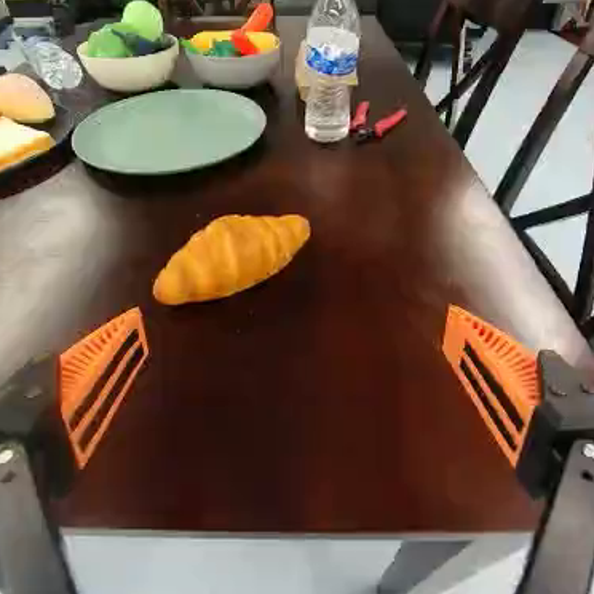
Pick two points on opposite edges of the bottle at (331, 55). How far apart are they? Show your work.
Physical size ≈ 6.3 cm
Endpoints: (305, 53), (356, 57)
Size in the image = √((356 - 305)² + (57 - 53)²) = 51 px
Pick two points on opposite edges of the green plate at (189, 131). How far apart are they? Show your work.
Physical size ≈ 24.6 cm
Endpoints: (74, 131), (262, 131)
Size in the image = 262 - 74 = 188 px
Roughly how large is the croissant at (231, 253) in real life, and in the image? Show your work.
Physical size ≈ 13.8 cm
Endpoints: (154, 288), (306, 220)
Size in the image = √((306 - 154)² + (288 - 220)²) = 167 px
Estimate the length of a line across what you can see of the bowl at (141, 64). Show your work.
Physical size ≈ 13.6 cm
Endpoints: (87, 70), (174, 62)
Size in the image = √((174 - 87)² + (70 - 62)²) = 87 px
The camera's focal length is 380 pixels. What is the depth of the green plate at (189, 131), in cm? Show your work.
Depth = focal length · physical size / size in the image = 380 · 24.6 / 188 = 49.7 cm
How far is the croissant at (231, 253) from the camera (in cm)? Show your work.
Depth = focal length · physical size / size in the image = 380 · 13.8 / 167 = 31.4 cm
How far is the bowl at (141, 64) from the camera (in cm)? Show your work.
Depth = focal length · physical size / size in the image = 380 · 13.6 / 87 = 59.4 cm
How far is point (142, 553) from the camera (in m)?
0.727
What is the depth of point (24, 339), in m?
0.278
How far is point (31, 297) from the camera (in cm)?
30.8
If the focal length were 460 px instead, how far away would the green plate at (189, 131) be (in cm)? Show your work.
Depth = focal length · physical size / size in the image = 460 · 24.6 / 188 = 60.2 cm
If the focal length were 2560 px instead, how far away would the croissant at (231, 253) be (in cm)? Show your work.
Depth = focal length · physical size / size in the image = 2560 · 13.8 / 167 = 211.5 cm
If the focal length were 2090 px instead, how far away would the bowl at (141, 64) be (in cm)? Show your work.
Depth = focal length · physical size / size in the image = 2090 · 13.6 / 87 = 326.7 cm
